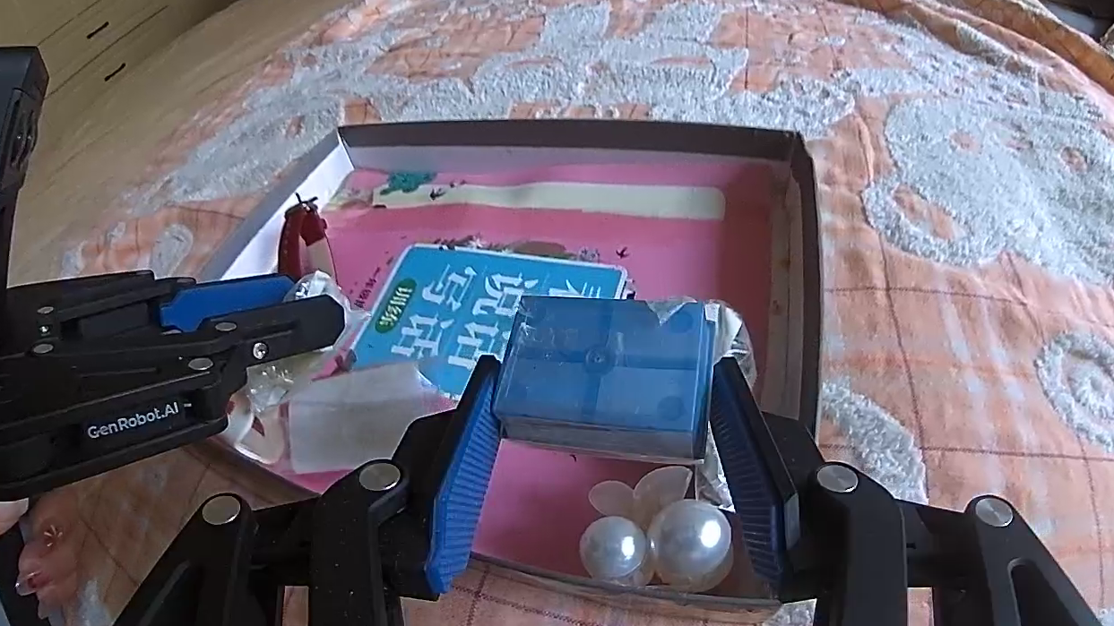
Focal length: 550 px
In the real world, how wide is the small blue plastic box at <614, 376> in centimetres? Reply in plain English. 4.0 centimetres, roughly.
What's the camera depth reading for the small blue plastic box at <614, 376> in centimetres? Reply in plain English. Somewhere near 10.2 centimetres.
